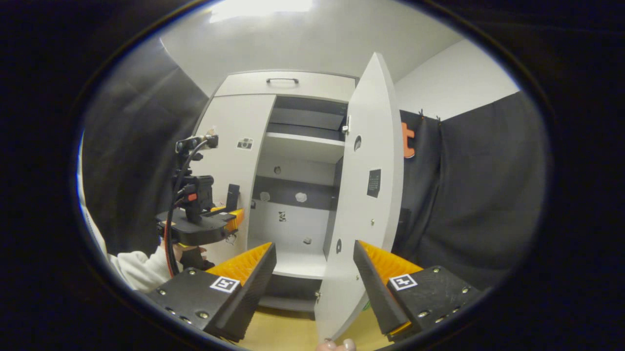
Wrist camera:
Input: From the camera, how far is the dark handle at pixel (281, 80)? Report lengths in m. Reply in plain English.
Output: The distance from the camera to the dark handle at pixel (281, 80) comes out to 0.456 metres.
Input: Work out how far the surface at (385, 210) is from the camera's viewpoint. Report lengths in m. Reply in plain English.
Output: The surface at (385, 210) sits 0.157 metres from the camera.
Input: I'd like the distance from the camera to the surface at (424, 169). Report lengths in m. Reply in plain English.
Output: The surface at (424, 169) lies at roughly 0.823 metres from the camera.
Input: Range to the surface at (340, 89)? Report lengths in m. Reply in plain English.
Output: The depth of the surface at (340, 89) is 0.458 metres.
